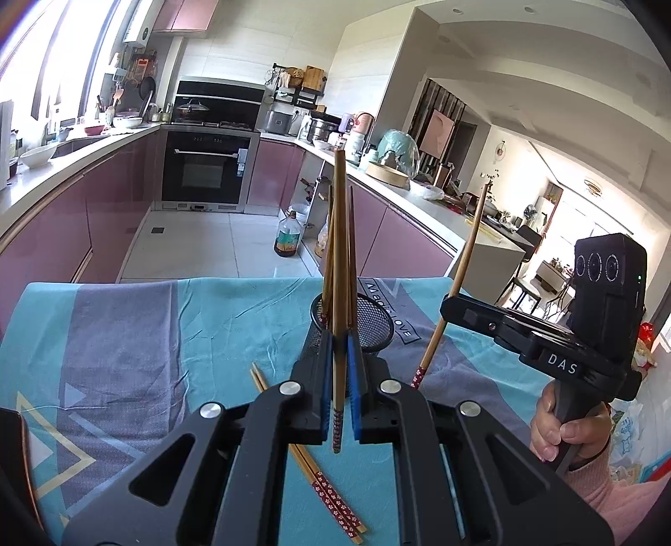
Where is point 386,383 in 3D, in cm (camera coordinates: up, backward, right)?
(-3.8, -8.0, 1.6)

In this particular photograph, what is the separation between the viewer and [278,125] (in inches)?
79.79

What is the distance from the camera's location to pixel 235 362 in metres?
0.271

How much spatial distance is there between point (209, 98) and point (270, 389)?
267.2cm

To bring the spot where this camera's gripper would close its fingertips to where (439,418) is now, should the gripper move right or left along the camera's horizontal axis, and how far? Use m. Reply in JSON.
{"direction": "right", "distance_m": 0.033}

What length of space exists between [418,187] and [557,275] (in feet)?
13.921

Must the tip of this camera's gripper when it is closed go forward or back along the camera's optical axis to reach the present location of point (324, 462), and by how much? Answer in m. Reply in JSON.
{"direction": "forward", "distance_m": 0.072}

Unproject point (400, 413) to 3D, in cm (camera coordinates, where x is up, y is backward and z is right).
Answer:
(-4.2, -6.6, 1.9)

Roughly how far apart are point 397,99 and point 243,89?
148.8 centimetres

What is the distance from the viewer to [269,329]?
0.331 metres

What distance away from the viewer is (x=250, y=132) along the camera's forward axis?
6.153 feet

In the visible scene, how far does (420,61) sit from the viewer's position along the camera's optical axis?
1.401 metres

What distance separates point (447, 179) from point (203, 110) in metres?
2.039

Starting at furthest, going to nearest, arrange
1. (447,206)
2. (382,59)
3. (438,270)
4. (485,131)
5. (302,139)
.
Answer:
(485,131), (302,139), (382,59), (447,206), (438,270)

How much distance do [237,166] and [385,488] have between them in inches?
92.17

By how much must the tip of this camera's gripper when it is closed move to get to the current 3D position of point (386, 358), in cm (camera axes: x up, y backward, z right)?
(-9.0, -22.0, 6.9)

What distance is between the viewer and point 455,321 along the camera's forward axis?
0.165 meters

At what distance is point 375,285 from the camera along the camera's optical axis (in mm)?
494

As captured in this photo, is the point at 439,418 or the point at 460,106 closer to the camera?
the point at 439,418

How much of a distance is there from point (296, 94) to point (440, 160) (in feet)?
7.984

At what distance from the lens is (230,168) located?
1998 mm

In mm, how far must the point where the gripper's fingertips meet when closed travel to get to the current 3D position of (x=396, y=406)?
63

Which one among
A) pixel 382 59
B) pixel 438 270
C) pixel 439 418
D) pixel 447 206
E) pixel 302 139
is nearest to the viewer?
pixel 439 418

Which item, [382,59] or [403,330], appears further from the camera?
[382,59]

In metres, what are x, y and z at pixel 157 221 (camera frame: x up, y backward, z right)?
(0.412, -1.736, -1.501)

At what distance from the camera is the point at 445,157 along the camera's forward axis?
3659 millimetres

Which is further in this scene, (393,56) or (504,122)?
(504,122)
